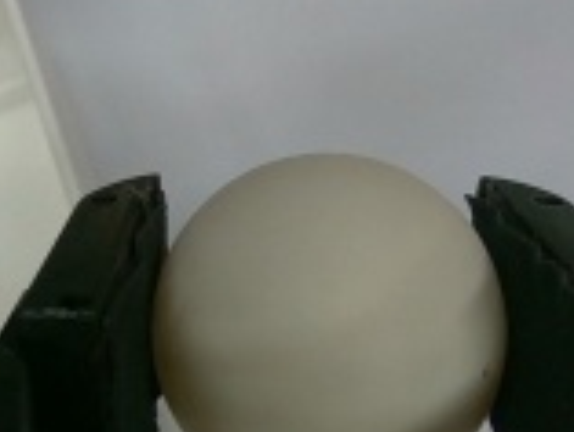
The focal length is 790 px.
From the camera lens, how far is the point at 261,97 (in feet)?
0.892

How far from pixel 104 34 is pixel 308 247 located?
21.0cm

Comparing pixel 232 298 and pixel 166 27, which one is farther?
pixel 166 27

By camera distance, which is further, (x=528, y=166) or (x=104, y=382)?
(x=528, y=166)

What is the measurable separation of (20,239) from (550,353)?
20.5cm

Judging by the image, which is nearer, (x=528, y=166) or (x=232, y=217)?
(x=232, y=217)

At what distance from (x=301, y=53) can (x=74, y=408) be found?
21.6 cm

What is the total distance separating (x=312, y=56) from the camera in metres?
0.277

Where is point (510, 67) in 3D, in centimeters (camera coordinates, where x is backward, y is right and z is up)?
(-27.7, 7.6, 5.1)

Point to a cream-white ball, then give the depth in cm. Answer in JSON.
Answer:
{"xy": [330, 327], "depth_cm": 8.7}

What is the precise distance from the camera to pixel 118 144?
0.266m

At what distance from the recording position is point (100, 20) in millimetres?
280

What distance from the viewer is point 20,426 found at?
64 millimetres

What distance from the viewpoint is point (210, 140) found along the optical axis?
0.874ft

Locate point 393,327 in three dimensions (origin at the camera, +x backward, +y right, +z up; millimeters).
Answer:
(-89, 12, -12)

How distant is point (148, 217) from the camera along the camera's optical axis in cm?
9.8

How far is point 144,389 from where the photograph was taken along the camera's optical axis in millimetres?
89

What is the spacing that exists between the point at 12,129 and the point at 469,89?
0.157m
